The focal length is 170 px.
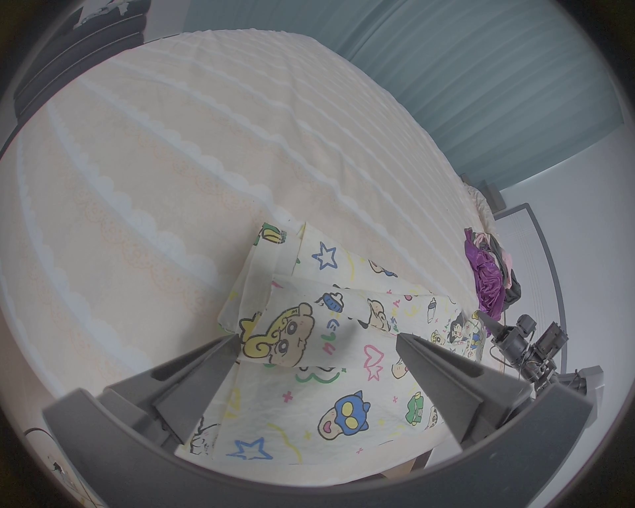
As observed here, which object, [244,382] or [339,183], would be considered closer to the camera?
[244,382]

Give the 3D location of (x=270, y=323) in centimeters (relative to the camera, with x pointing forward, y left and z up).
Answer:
(10.2, 2.9, -4.3)

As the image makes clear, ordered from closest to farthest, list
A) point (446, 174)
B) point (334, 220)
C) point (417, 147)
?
point (334, 220) < point (417, 147) < point (446, 174)

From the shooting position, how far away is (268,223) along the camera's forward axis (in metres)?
0.144

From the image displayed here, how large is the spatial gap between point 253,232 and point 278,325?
76 mm

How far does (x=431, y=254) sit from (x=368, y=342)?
248 millimetres

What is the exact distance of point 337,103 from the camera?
30.4cm

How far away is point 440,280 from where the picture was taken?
28.8 cm

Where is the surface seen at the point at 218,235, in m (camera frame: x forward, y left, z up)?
(0.120, 0.074, 0.014)

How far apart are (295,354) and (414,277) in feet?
0.706

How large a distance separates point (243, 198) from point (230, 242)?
43 mm

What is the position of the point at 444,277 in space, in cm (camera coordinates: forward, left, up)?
(30.5, -26.5, -4.8)

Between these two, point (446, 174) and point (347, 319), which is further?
point (446, 174)

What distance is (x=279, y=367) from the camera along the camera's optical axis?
0.337 ft

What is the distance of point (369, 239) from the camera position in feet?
0.686

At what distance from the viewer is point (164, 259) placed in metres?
0.094

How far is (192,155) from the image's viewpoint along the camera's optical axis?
12.3 centimetres

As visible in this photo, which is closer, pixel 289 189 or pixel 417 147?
pixel 289 189

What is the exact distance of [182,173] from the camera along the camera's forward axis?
0.378 ft

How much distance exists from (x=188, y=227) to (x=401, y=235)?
0.268m

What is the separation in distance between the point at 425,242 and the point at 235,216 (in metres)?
0.320

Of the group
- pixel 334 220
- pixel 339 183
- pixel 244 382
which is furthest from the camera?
pixel 339 183

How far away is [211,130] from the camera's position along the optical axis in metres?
0.140
